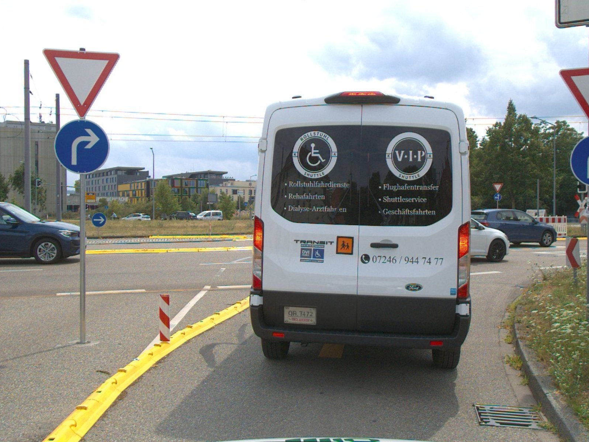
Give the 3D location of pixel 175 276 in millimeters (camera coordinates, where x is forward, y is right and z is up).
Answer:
(13326, -2654, -1180)

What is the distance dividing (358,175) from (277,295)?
4.01 ft

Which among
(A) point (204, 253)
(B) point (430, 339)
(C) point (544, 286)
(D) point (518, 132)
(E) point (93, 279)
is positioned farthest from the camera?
(D) point (518, 132)

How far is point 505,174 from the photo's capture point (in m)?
61.8

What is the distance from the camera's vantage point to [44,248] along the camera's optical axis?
15.6 m

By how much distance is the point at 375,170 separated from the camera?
195 inches

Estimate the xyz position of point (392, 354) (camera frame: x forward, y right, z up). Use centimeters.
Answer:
(644, 106, -138)

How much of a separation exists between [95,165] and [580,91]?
5725 millimetres

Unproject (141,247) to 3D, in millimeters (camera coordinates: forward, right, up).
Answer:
(21316, -5482, -913)

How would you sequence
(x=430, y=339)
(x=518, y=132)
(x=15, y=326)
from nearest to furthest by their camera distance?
(x=430, y=339), (x=15, y=326), (x=518, y=132)

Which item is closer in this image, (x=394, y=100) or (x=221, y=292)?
(x=394, y=100)

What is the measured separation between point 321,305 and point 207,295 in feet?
18.5

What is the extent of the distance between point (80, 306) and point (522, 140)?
57.5 metres

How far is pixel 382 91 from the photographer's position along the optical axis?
504cm

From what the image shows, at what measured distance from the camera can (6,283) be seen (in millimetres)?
12362

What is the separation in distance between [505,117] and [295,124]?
6071 cm

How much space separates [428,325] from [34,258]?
42.9 ft

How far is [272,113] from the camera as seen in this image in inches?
210

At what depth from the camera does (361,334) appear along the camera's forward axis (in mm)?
5048

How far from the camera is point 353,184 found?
5.11 meters

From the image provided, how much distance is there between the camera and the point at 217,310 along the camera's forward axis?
8.98 meters

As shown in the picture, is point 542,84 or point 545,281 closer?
point 542,84

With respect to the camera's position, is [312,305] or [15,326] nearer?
[312,305]
